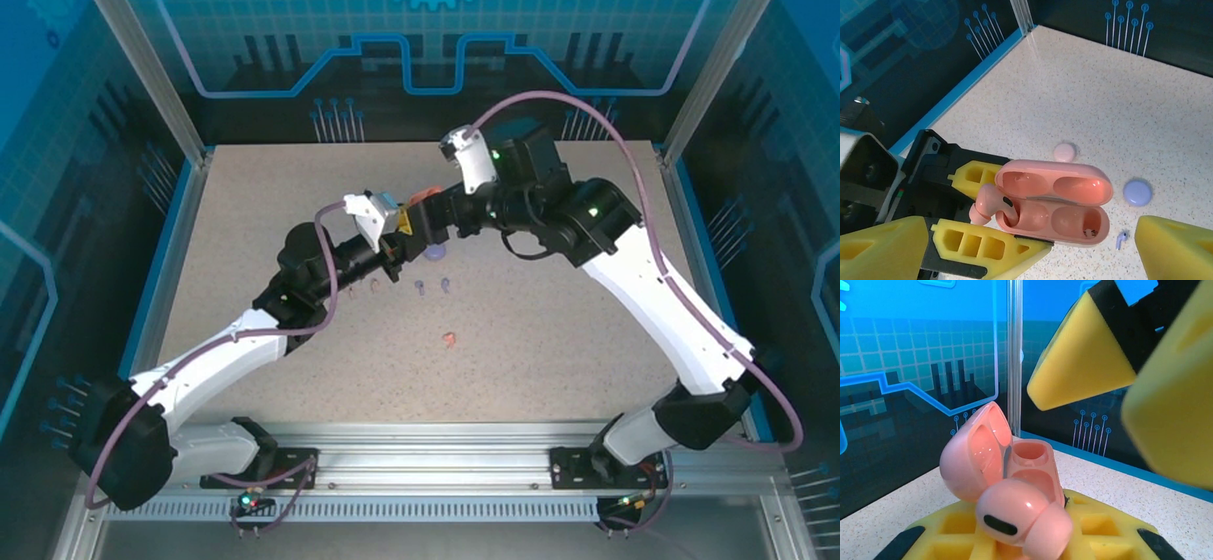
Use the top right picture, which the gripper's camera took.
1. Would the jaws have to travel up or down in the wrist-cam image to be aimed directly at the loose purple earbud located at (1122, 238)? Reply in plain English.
To face the loose purple earbud located at (1122, 238) head-on, the arm should shift in its camera frame down.
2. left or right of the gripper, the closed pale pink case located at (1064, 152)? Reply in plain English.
With respect to the fingers, the closed pale pink case located at (1064, 152) is located on the right.
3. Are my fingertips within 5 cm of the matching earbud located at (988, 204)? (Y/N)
Y
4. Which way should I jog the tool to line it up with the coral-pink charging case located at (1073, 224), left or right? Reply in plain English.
From the hand's current position, the coral-pink charging case located at (1073, 224) is to the right.
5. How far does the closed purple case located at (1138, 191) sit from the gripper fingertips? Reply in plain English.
Straight-line range from the fingertips to the closed purple case located at (1138, 191): 39.0 cm.
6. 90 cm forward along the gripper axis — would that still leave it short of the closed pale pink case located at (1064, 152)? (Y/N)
N
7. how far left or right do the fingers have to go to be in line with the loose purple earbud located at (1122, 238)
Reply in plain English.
The sideways correction needed to align the end effector with the loose purple earbud located at (1122, 238) is 16.6 cm to the right.
